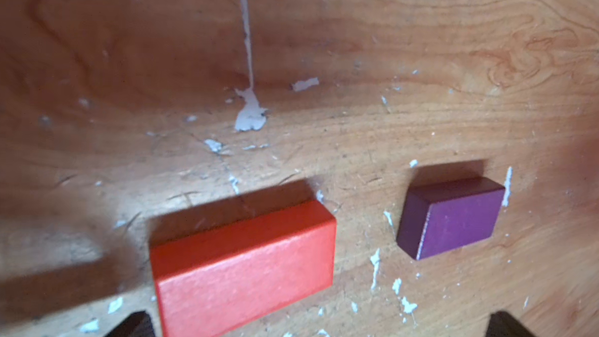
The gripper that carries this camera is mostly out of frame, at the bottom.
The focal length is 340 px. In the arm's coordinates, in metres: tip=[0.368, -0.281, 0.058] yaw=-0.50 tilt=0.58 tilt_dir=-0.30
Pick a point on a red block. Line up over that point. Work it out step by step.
Red block: at (242, 276)
Spot straight below the gripper: (279, 275)
Error right in the picture ≈ -0.013 m
Error up in the picture ≈ 0.004 m
Picture right, in the arm's axes = (cos(yaw), sin(yaw)) = (cos(-0.50), sin(-0.50)) = (0.878, -0.479)
Picture up, in the arm's axes = (-sin(yaw), cos(yaw)) = (0.479, 0.878)
Move = error right × picture right + error up × picture up = -0.013 × (0.878, -0.479) + 0.004 × (0.479, 0.878) = (-0.009, 0.010) m
Target = tip + move = (0.368, -0.281) + (-0.009, 0.010) = (0.359, -0.271) m
Distance to move = √((-0.009)² + 0.010²) = 0.013 m
Lined up already (within 0.02 m)? 0.013 < 0.02, so yes
